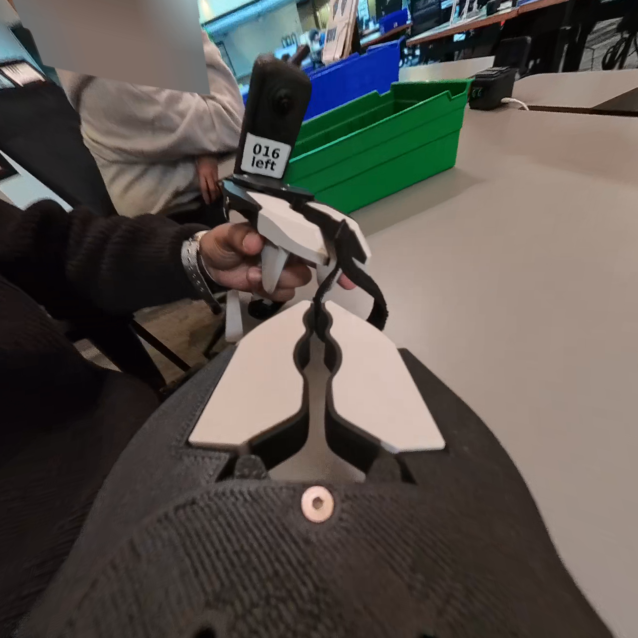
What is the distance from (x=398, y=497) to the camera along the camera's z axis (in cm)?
5.1

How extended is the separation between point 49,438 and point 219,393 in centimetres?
21.1

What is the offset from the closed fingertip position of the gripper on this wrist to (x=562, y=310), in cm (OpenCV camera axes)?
(18.6, 0.1, 5.8)

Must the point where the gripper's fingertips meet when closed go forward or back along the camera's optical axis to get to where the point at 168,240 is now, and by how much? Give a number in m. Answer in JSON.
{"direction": "forward", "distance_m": 0.158}

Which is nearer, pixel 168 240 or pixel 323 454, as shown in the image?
pixel 323 454

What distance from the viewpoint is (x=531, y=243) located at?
26.1 centimetres

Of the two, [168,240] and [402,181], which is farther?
[402,181]

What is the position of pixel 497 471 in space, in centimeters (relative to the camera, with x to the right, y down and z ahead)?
(4.0, 3.4, 6.0)

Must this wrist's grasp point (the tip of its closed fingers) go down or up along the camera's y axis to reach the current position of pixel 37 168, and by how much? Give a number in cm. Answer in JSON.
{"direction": "up", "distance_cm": 40.1}

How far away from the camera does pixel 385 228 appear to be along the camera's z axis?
358mm

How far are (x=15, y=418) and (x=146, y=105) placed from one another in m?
0.833

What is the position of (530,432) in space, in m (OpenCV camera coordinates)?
(0.125, 0.067, 0.158)

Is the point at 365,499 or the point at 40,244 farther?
the point at 40,244

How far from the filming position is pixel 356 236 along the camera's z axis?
0.168 meters

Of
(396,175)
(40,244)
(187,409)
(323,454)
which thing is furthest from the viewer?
(396,175)

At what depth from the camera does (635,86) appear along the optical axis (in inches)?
16.41

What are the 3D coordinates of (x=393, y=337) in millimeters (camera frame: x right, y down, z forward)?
(65, 16, 234)

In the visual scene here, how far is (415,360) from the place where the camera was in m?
0.092

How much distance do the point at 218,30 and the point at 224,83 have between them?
220.40 inches

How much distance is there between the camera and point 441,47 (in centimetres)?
218.5

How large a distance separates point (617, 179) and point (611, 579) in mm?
366

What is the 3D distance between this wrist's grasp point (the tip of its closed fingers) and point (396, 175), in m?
0.342

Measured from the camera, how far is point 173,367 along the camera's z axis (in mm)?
1410

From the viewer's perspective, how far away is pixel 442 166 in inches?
16.08

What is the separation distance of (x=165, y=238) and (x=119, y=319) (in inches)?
6.37

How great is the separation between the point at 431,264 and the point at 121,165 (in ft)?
3.189

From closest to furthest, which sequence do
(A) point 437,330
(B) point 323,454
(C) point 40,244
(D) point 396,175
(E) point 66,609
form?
(E) point 66,609 < (B) point 323,454 < (A) point 437,330 < (C) point 40,244 < (D) point 396,175
